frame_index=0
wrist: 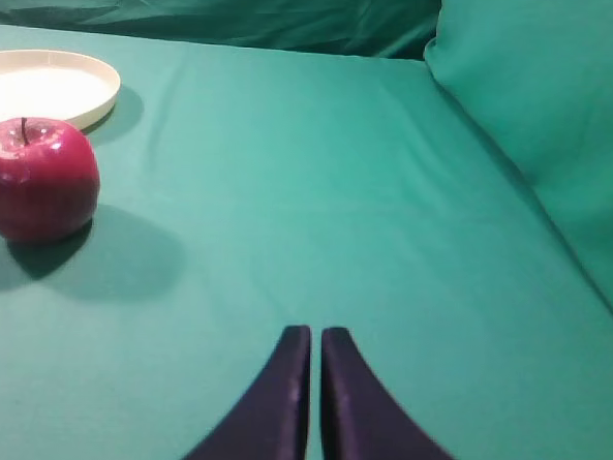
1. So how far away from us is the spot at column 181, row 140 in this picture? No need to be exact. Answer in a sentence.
The photo places the spot at column 181, row 140 at a depth of 0.46 meters.
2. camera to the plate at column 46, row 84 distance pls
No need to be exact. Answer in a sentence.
The z-distance from the camera to the plate at column 46, row 84 is 0.52 meters.
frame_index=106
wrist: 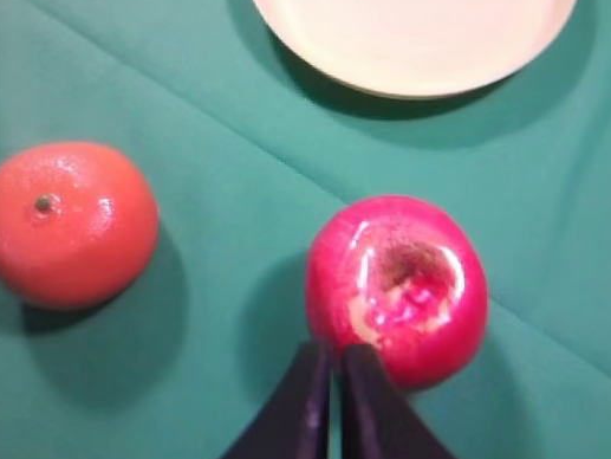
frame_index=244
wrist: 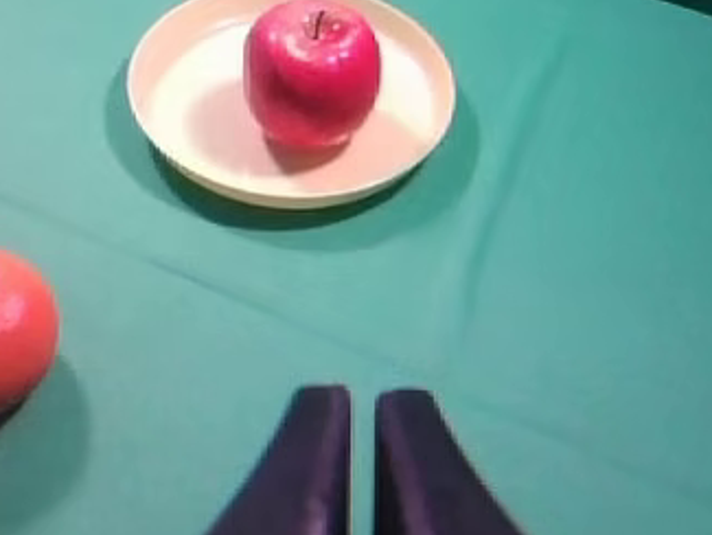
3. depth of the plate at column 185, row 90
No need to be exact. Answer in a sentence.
The scene depth at the plate at column 185, row 90 is 0.62 meters.
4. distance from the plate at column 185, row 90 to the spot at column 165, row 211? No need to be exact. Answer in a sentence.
The real-world distance between the plate at column 185, row 90 and the spot at column 165, row 211 is approximately 0.09 meters.
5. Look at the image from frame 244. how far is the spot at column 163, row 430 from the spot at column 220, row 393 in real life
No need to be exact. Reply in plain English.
Straight-line distance, the spot at column 220, row 393 to the spot at column 163, row 430: 0.03 meters.
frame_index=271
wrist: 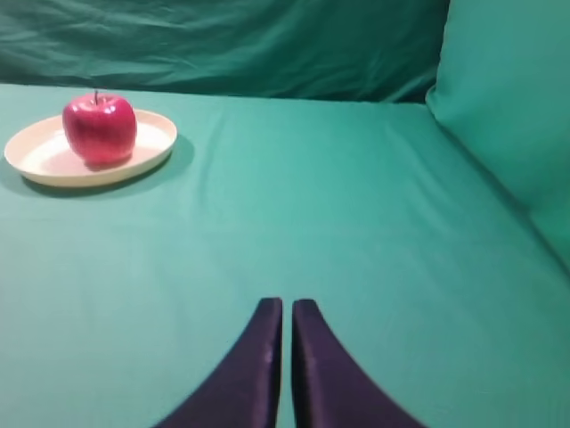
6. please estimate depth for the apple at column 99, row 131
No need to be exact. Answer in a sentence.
The scene depth at the apple at column 99, row 131 is 0.46 meters.
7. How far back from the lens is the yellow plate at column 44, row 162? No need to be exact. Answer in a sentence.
The distance between the lens and the yellow plate at column 44, row 162 is 0.50 meters.
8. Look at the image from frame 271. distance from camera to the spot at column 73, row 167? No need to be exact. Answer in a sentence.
The distance from the camera to the spot at column 73, row 167 is 0.49 meters.
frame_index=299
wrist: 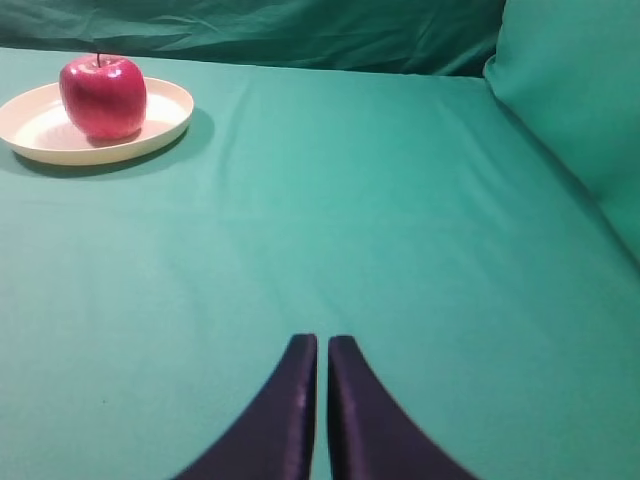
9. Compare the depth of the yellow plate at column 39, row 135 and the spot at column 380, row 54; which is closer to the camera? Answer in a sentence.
Between the yellow plate at column 39, row 135 and the spot at column 380, row 54, the one that comes first in depth is the yellow plate at column 39, row 135.
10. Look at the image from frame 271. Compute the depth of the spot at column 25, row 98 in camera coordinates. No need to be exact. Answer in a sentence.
The z-distance from the camera to the spot at column 25, row 98 is 0.68 meters.
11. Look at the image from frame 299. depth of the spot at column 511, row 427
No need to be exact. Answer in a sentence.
From where the picture was taken, the spot at column 511, row 427 is about 0.26 meters away.
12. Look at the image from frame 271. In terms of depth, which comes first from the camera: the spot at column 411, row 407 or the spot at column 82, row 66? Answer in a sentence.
From the camera's viewpoint, the closer of the spot at column 411, row 407 and the spot at column 82, row 66 is the spot at column 411, row 407.
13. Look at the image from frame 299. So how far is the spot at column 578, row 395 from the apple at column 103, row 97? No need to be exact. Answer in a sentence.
A straight line from the spot at column 578, row 395 to the apple at column 103, row 97 would be 0.43 meters long.
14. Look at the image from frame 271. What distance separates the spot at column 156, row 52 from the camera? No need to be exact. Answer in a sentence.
The scene depth at the spot at column 156, row 52 is 0.71 meters.
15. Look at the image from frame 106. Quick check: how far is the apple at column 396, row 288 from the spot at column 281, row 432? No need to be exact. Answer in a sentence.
The distance of the apple at column 396, row 288 from the spot at column 281, row 432 is about 0.14 meters.
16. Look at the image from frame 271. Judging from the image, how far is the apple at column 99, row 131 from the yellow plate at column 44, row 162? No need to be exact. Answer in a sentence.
As the crow flies, the apple at column 99, row 131 to the yellow plate at column 44, row 162 is 0.09 meters.
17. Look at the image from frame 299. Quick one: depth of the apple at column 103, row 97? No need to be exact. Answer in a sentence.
The range from the camera to the apple at column 103, row 97 is 0.44 meters.
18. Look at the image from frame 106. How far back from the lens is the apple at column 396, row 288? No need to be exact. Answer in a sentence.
The apple at column 396, row 288 is at a depth of 0.22 meters.
